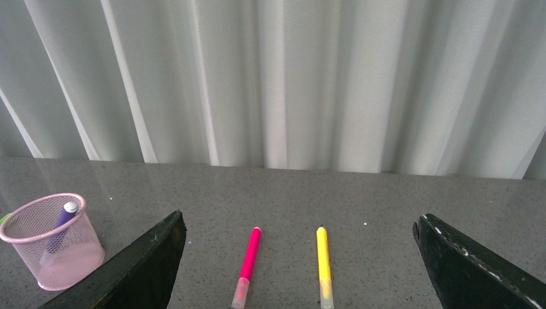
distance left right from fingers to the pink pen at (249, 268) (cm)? 4.6 centimeters left
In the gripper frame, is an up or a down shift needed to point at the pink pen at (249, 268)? down
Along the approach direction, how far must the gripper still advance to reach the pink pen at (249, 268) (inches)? 7.6 inches
